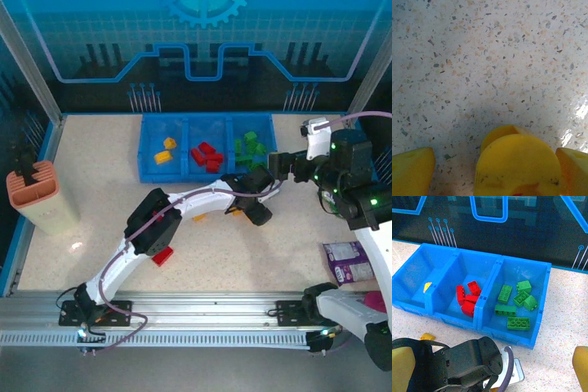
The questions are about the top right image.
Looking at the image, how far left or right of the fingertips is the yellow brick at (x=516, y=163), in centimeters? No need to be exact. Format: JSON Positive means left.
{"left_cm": -1}
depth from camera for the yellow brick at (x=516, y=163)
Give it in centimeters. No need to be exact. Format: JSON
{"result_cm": 7}
